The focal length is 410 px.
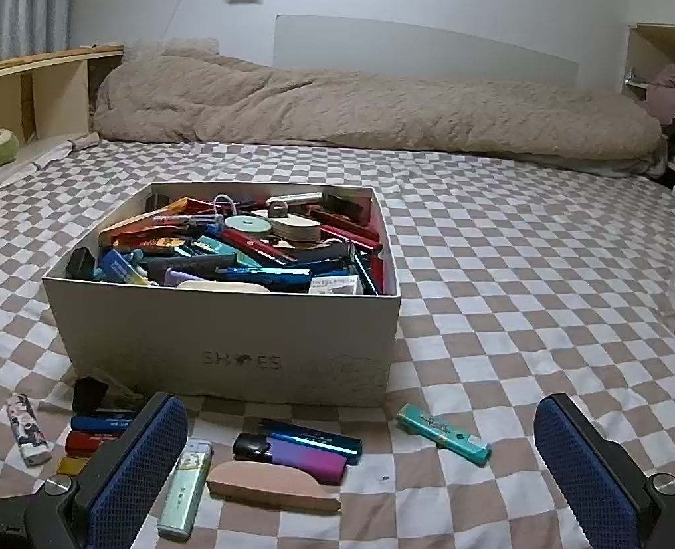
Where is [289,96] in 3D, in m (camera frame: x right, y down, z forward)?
(-0.149, -0.537, 1.152)

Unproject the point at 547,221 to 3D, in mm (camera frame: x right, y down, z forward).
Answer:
(422, -108, 745)

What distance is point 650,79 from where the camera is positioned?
1.171m

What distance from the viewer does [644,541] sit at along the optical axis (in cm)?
4.8

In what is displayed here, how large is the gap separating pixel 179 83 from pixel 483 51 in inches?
41.43

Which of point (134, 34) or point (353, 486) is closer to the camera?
point (353, 486)

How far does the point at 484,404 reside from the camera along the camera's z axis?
33.2 cm

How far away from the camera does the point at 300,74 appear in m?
1.200

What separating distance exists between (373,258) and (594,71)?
5.069 ft

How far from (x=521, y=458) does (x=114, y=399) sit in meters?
0.341

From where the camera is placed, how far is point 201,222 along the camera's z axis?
0.414m

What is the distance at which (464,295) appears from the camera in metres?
0.498

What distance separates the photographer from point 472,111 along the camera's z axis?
107.3cm

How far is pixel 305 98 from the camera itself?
1.152 m

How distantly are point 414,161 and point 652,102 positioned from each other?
100.4cm

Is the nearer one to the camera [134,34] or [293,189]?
[293,189]

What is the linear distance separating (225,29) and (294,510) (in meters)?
1.494

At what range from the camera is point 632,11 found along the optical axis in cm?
107.8

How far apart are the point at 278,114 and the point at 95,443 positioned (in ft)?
3.457

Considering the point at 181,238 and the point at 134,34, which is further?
the point at 134,34

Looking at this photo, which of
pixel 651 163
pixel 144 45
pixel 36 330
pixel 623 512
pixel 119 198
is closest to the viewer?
pixel 623 512

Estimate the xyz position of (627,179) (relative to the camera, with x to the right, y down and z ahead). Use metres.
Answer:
(0.938, -0.314, 1.067)

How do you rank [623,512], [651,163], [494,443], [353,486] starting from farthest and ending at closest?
[651,163] > [494,443] > [353,486] > [623,512]
